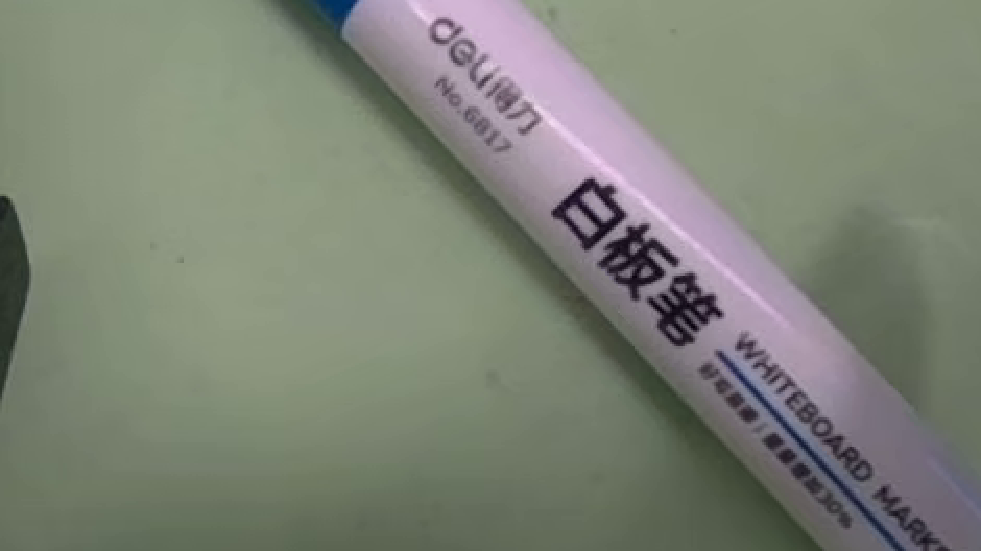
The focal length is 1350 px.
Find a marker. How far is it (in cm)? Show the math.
Pixel: (731, 303)
Endpoints: (574, 285), (689, 176)
Size in the image = √((689 − 574)² + (285 − 176)²) = 158 px
Physical size ≈ 1.6 cm
Distance = focal length × physical size ÷ size in the image = 1350 × 1.6 ÷ 158 = 13.7 cm
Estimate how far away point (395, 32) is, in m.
0.13
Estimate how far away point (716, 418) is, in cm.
13.4
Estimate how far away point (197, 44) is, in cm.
14.7
